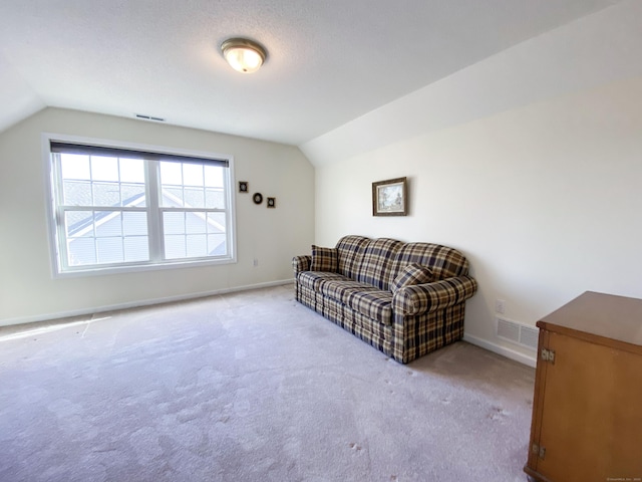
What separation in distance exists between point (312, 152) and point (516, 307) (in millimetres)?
3548

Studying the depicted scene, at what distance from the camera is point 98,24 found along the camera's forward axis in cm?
168

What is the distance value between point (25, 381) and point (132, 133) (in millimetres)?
2794

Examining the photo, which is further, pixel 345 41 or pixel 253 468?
pixel 345 41

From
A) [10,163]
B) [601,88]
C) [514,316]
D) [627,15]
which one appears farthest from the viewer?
[10,163]

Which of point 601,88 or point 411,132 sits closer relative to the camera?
point 601,88

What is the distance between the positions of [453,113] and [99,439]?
3559mm

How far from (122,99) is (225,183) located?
159 cm

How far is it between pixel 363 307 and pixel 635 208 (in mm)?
1964

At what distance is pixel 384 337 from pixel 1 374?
3.01 metres

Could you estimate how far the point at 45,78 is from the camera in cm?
234

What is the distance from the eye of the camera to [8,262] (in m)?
2.90

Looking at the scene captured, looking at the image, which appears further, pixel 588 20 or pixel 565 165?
pixel 565 165

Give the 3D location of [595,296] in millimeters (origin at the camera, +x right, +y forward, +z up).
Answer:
(1557, 1519, -316)

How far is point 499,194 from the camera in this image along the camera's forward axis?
7.78ft

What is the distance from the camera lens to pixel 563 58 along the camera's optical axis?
71.1 inches

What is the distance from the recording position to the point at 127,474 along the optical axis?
1.25 meters

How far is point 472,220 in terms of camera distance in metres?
2.58

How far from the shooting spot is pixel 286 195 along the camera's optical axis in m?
4.62

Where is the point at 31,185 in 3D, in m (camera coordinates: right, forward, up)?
(-3.18, 2.94, 0.61)

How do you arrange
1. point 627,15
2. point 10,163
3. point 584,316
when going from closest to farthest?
point 584,316 → point 627,15 → point 10,163

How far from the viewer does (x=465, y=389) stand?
1877 mm

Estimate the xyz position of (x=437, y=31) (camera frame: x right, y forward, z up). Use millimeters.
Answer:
(757, 1732, 1354)
